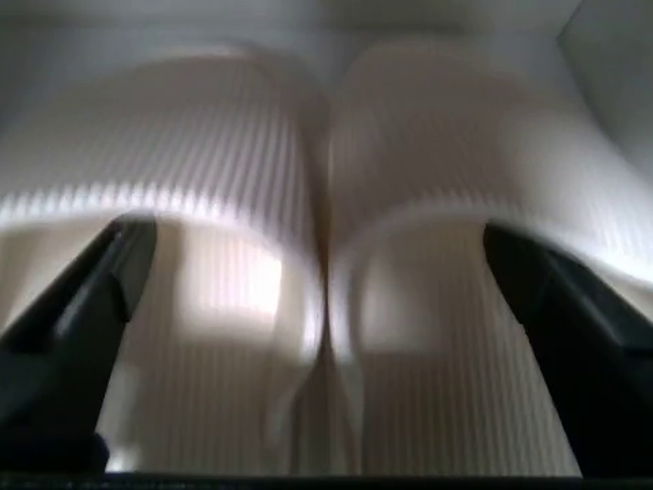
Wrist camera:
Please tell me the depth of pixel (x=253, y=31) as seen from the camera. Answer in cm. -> Roughly 17.7 cm from the viewpoint.
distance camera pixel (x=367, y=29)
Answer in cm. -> 18.1 cm, roughly.
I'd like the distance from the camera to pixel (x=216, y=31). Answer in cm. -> Roughly 17.8 cm from the viewpoint.
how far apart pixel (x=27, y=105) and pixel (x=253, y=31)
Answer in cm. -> About 9.3 cm apart.
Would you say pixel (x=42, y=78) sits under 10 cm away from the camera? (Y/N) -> N
